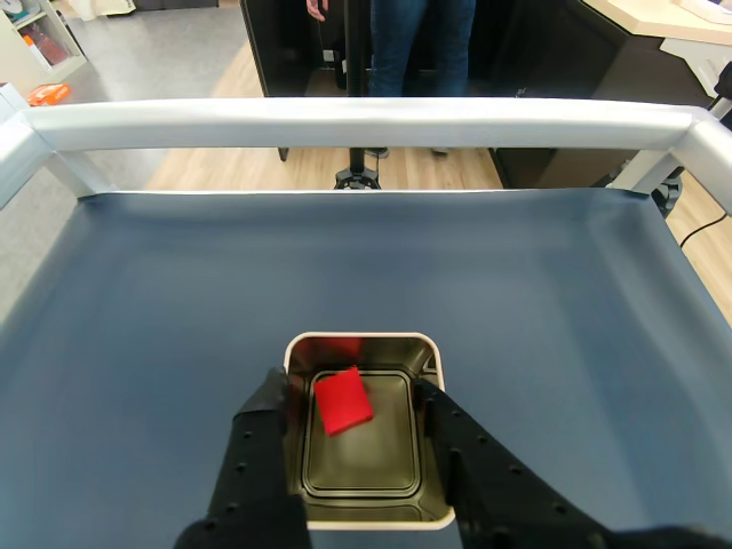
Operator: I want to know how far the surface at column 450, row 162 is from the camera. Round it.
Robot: Depth: 129 centimeters.
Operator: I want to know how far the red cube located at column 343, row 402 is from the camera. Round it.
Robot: Depth: 19 centimeters.
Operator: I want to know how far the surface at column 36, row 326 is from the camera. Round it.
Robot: Depth: 24 centimeters.
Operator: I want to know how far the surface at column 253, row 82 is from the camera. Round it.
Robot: Depth: 185 centimeters.
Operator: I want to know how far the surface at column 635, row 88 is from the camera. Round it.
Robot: Depth: 81 centimeters.
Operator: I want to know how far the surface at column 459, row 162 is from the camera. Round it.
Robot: Depth: 129 centimeters.
